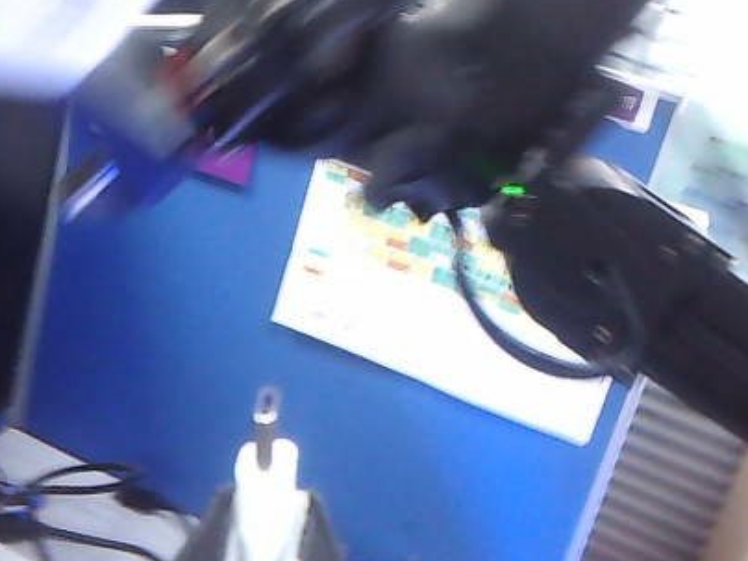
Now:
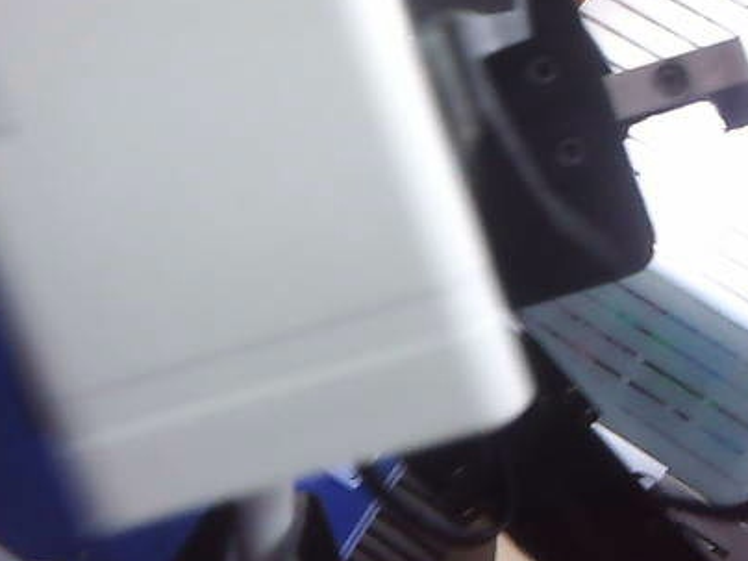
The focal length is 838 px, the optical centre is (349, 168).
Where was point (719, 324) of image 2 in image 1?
out of view
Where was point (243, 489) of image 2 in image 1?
moved
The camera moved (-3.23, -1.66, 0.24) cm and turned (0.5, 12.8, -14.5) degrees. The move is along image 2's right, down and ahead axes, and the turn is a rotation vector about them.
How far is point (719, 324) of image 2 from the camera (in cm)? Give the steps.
In image 1: out of view, so can't triangulate
Depth ≈ 179.5 cm
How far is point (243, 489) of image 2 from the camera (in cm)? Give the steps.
In image 1: it moved, so can't triangulate
Depth ≈ 7.5 cm
